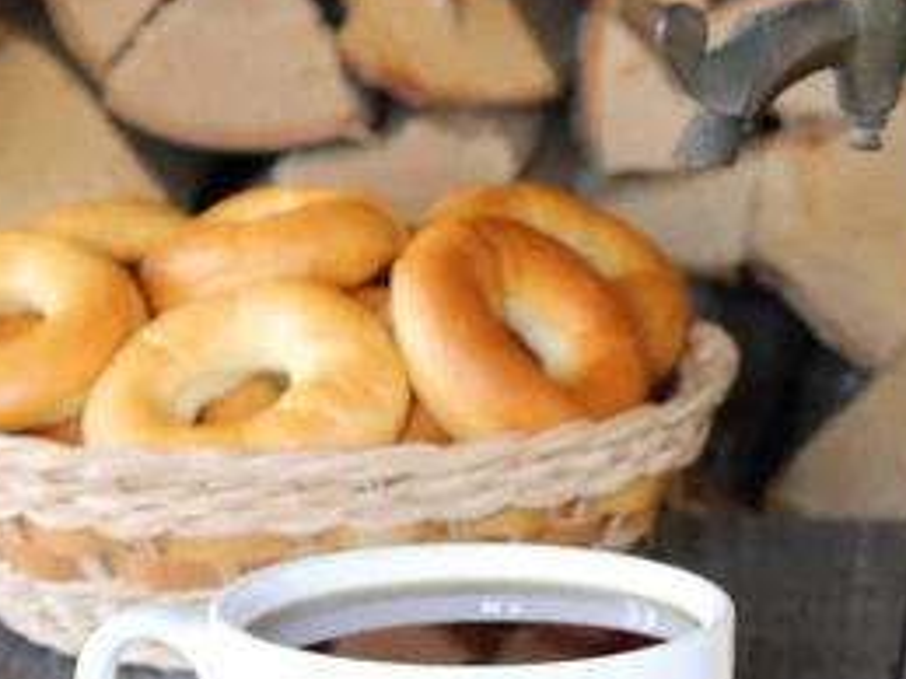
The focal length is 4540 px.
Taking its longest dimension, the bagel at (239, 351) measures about 7.6 centimeters.
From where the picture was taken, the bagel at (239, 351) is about 112.0 centimeters away.
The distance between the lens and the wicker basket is 108.1 centimeters.
